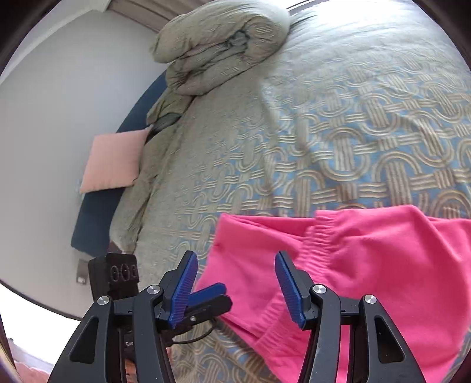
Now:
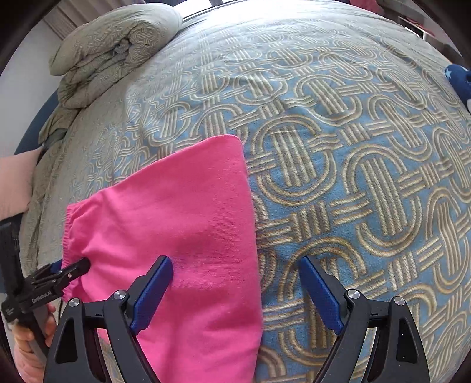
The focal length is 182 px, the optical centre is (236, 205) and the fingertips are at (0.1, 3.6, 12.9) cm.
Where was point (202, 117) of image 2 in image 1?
[382, 161]
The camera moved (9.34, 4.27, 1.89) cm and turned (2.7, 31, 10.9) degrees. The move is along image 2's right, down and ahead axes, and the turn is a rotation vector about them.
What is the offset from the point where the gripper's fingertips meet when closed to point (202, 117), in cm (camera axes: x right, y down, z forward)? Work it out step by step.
In image 1: (382, 161)
Lens distortion: too large to triangulate
Depth by eye ≈ 19.4 cm
Right of the camera ≈ -4.0 cm
Down from the camera ≈ -10.4 cm
Offset = (right, down, depth) − fingertips = (-4.0, -10.4, 19.4) − (0.1, 3.6, 12.9) = (-4.1, -14.0, 6.5) cm
Between the fingers? no
